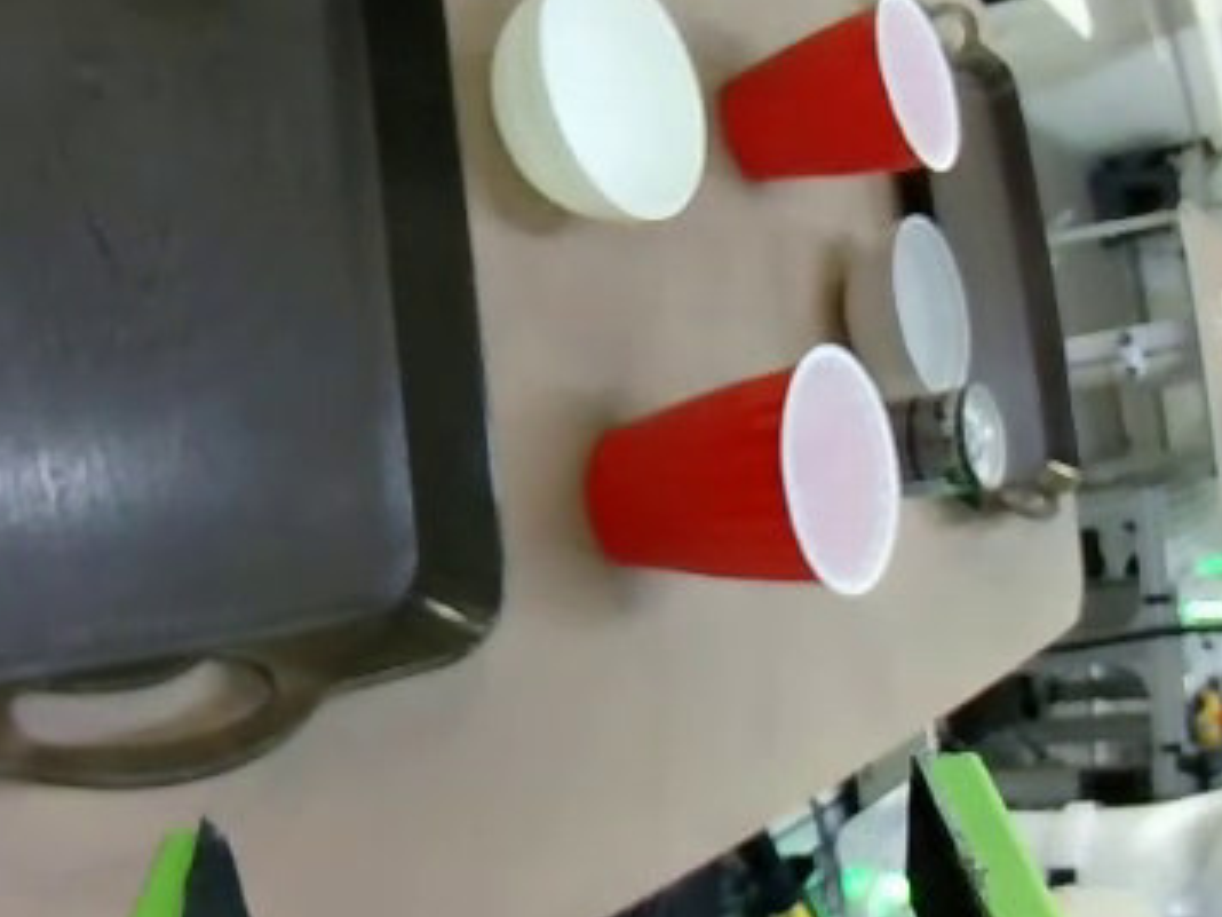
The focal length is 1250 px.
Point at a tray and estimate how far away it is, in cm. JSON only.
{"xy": [60, 355], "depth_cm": 33.7}
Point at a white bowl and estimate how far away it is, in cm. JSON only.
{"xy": [595, 80], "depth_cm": 49.2}
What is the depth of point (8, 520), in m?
0.315
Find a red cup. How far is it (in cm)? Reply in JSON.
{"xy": [770, 475], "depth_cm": 45.0}
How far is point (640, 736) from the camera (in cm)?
52.2
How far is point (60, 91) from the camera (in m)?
0.348
